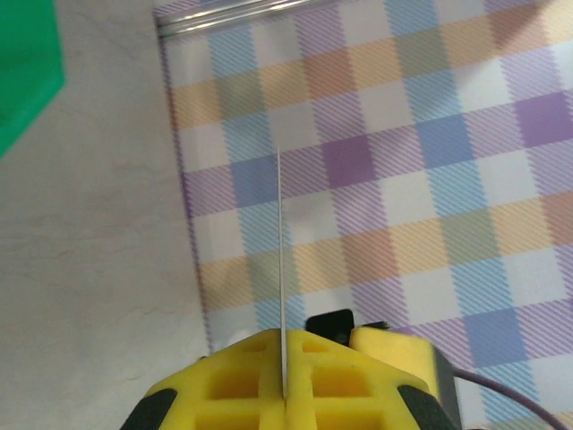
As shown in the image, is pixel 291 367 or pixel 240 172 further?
pixel 240 172

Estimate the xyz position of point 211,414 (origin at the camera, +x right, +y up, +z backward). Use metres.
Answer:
(-0.011, -0.032, -0.057)

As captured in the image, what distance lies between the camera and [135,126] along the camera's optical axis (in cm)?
46.8

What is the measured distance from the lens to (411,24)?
673 mm

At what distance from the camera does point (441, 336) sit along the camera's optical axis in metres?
0.60

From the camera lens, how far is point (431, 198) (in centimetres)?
63.0

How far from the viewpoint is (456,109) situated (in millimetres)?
644

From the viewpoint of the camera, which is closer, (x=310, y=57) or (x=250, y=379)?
(x=250, y=379)

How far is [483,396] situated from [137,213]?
613 millimetres

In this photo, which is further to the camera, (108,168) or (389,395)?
(108,168)

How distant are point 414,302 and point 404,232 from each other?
12.3cm

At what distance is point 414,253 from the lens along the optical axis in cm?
62.2

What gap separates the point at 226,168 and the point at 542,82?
0.60 m

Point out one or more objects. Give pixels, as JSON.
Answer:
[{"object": "card", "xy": [280, 260]}]

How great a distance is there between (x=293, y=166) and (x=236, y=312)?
289 mm

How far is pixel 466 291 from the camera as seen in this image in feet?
1.99

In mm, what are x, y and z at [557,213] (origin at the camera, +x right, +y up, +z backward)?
(480, 4, -605)

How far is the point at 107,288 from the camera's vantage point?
338mm
